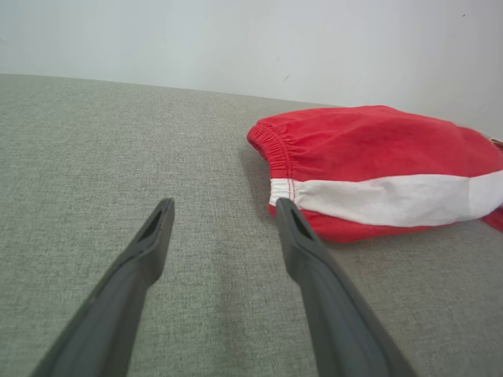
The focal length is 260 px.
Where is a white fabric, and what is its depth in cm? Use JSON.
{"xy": [421, 199], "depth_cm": 16.5}
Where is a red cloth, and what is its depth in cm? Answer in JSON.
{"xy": [350, 144], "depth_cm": 18.1}
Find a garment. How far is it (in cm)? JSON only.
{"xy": [383, 172], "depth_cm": 17.5}
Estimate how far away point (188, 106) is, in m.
0.311
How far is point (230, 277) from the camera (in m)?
0.151
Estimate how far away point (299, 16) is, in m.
0.514
